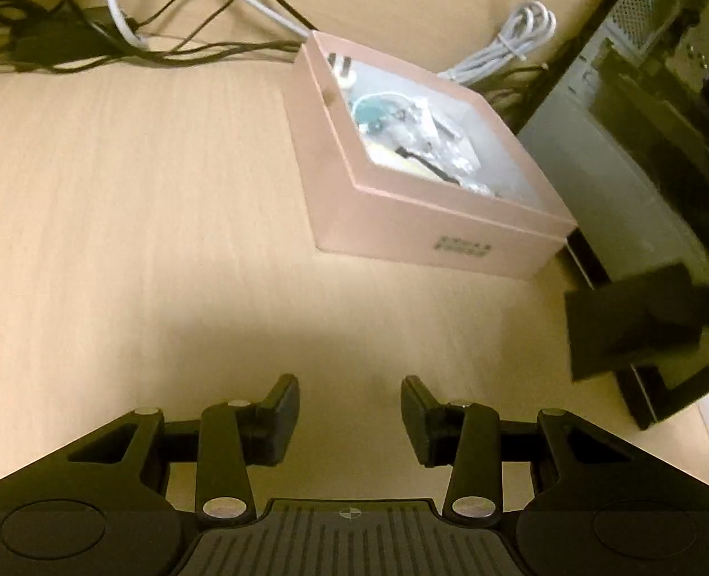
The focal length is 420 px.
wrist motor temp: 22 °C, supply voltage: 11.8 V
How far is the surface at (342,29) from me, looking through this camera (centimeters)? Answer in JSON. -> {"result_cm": 38.8}
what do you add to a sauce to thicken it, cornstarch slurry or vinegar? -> Cornstarch slurry
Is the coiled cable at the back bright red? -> No, the coiled cable is a pale grey or white.
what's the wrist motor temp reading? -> 22 °C
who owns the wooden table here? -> I can't tell who owns it from a photo.
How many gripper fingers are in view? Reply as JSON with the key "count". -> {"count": 2}
